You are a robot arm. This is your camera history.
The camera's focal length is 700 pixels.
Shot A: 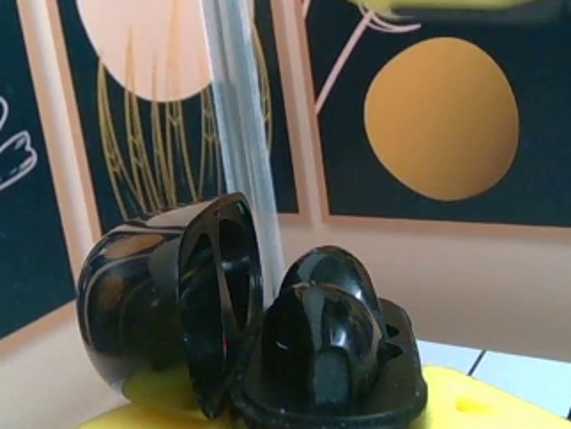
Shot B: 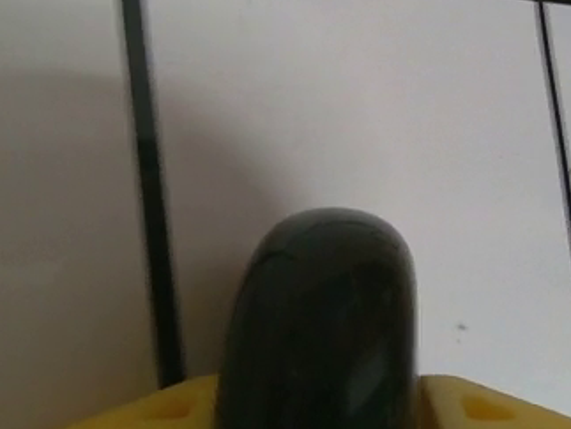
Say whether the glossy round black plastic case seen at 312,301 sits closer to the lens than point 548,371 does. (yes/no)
yes
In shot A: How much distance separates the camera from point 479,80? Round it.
71 cm
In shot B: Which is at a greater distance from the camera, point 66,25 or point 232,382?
point 66,25
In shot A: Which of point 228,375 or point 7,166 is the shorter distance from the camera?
point 228,375
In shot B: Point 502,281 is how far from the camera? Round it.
14 cm
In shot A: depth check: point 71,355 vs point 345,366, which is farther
point 71,355
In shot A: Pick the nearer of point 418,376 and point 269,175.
point 418,376
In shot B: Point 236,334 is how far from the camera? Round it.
7 cm
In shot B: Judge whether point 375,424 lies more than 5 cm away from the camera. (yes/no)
yes
